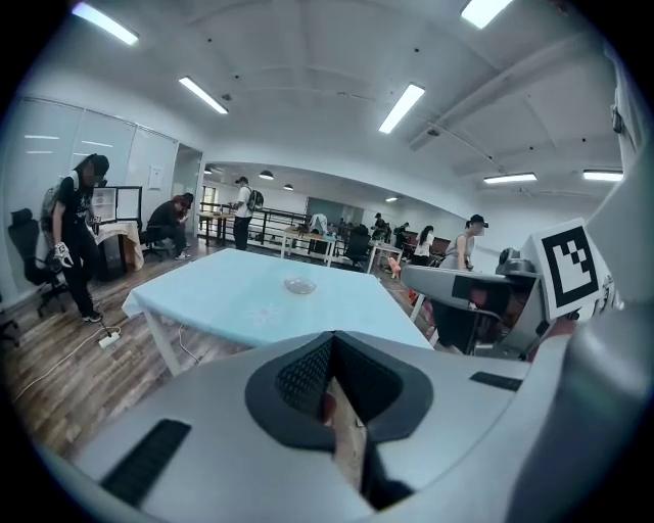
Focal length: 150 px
Q: The spot at pixel [224, 254] from the spot at pixel [409, 217], distance (cm)? Roughly is fine. Answer in JSON.
A: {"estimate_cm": 542}
Q: Does the spot at pixel [305, 151] sit beyond the 200 cm mark from the camera? Answer in JSON.
A: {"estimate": true}
Q: camera to the spot at pixel [310, 229] distance pls
Measure in cm. Roughly is fine. Answer in JSON.
A: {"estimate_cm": 274}
Q: Tell me the distance from the viewpoint to the spot at pixel [224, 254]. Measure in cm. Roughly is fine. Answer in JSON.
A: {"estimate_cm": 92}
Q: How far away does the spot at pixel [409, 217] sit from the point where this was shot (cm)? Roughly is fine. Answer in JSON.
A: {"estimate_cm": 484}
